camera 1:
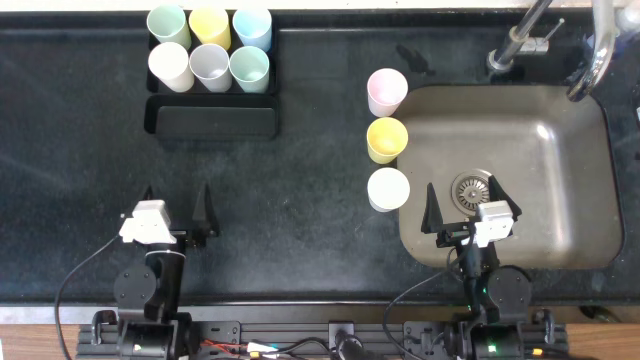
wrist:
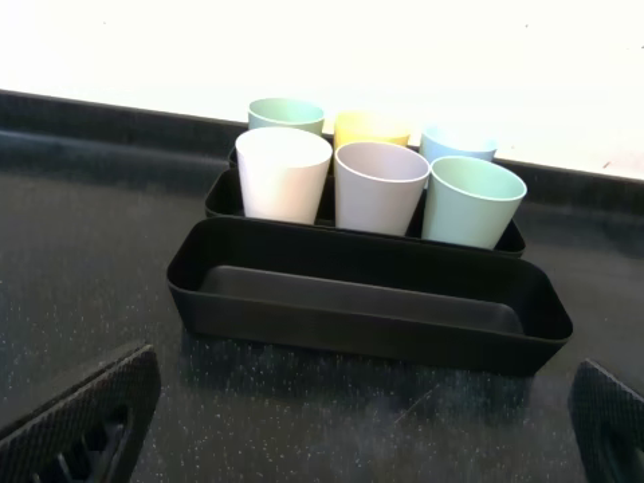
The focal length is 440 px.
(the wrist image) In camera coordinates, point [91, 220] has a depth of 39.0 cm.
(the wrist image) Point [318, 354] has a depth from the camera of 28.7 cm.
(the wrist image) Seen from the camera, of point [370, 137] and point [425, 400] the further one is point [370, 137].
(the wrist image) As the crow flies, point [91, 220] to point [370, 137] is 25.7 cm.
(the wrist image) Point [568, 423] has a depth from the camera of 25.9 cm.
